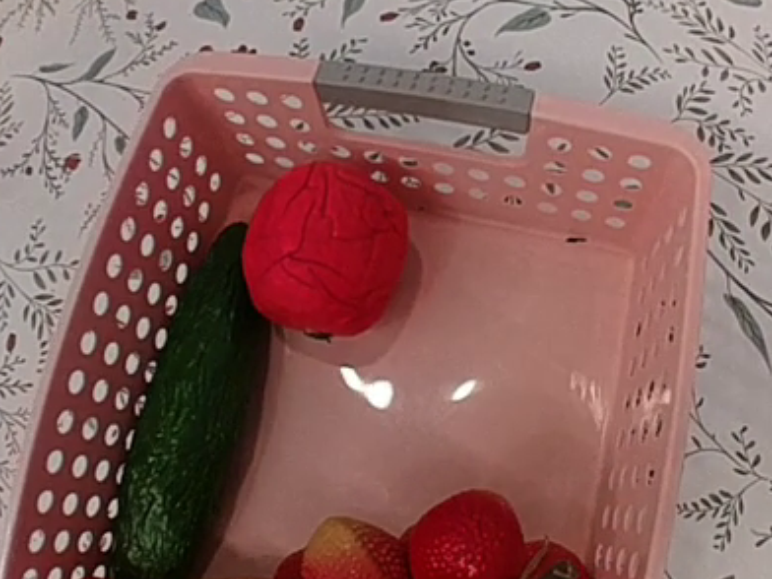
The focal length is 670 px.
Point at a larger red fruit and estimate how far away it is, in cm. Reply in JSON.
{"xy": [467, 550], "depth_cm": 19.0}
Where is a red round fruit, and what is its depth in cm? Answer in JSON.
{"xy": [327, 235], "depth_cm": 22.9}
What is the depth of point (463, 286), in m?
0.29
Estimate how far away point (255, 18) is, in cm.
34.1
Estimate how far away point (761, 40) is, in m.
0.34
